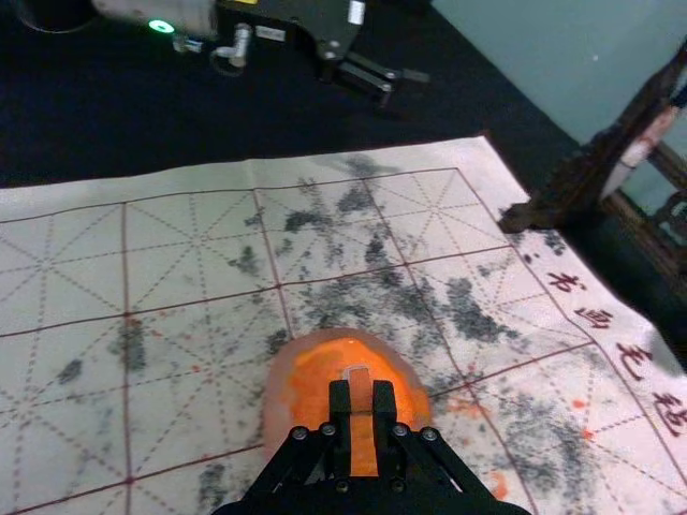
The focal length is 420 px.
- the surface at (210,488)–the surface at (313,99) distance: 37.1 cm
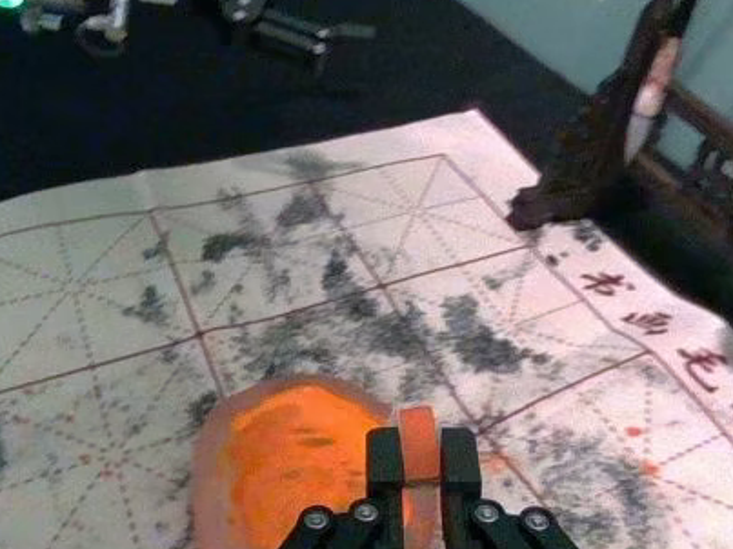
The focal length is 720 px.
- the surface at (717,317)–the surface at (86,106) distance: 41.1 cm
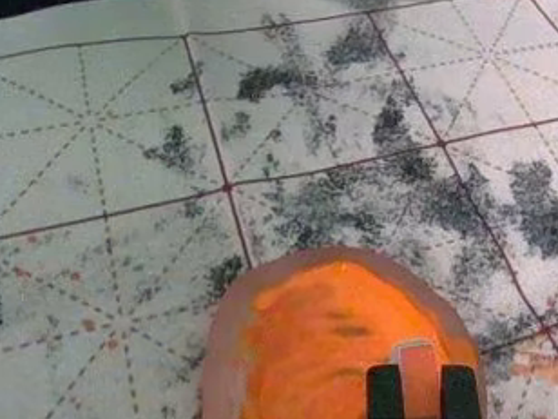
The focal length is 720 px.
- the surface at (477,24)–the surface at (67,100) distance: 21.0 cm
